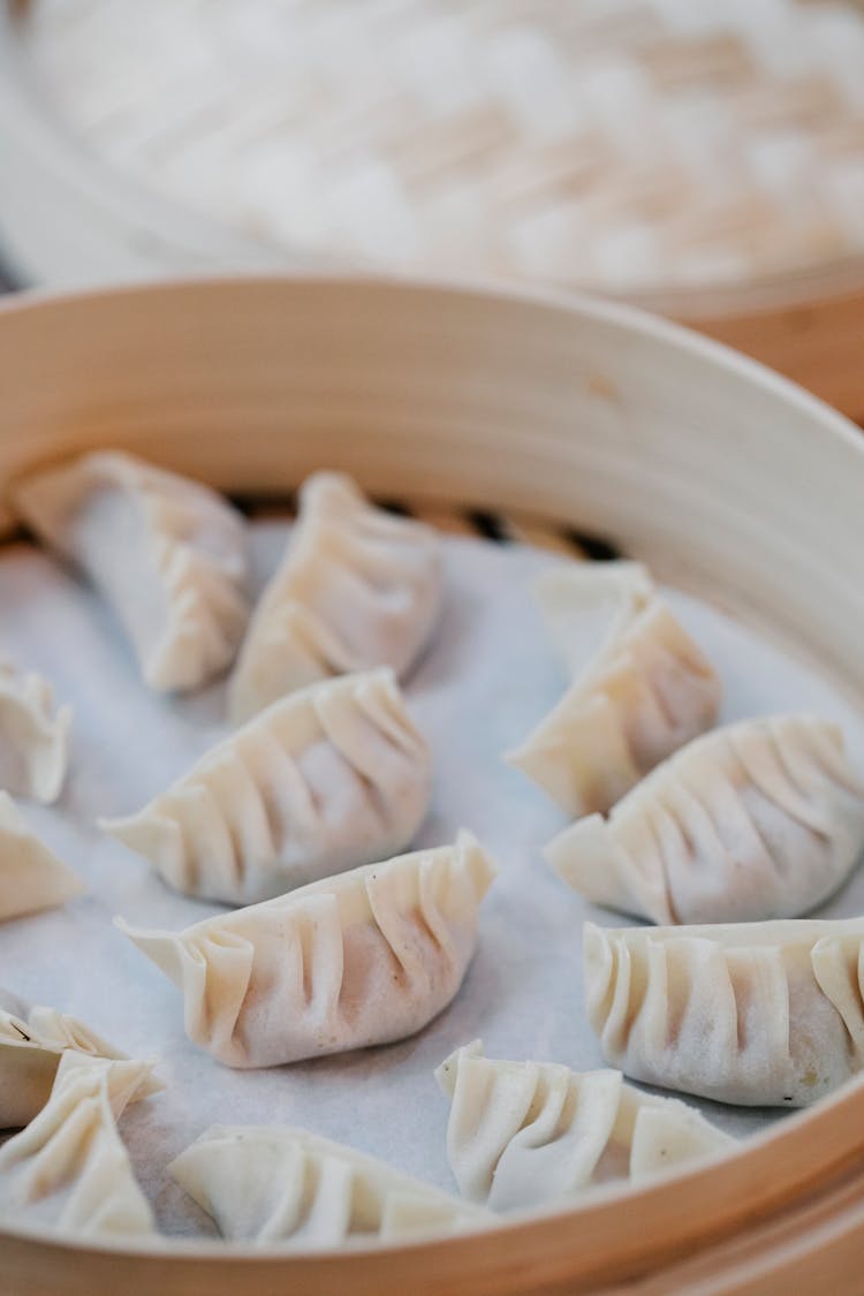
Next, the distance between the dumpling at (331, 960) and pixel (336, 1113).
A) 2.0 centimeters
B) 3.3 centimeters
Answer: B)
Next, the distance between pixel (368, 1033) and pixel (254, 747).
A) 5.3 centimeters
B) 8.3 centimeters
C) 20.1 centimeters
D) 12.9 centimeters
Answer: B)
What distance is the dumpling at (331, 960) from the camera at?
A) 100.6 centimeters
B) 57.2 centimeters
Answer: B)
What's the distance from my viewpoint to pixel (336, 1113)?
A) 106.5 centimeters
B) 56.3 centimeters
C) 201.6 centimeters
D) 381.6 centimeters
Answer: B)
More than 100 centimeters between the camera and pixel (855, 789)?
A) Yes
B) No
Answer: B)
